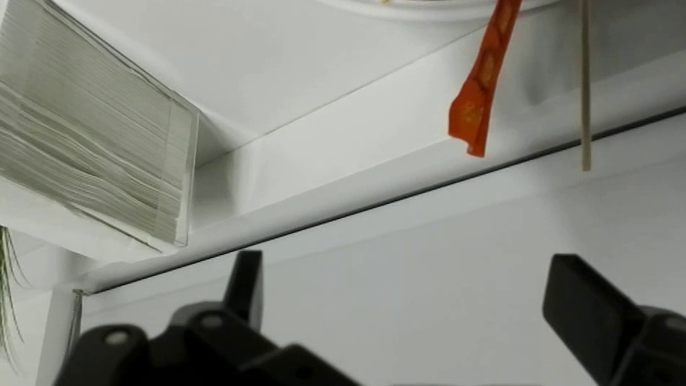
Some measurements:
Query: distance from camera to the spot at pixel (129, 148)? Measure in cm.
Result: Around 52.5 cm.
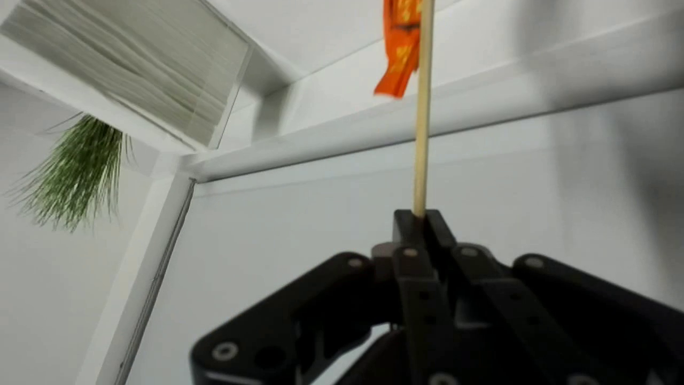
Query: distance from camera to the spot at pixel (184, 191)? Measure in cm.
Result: Around 107.6 cm.
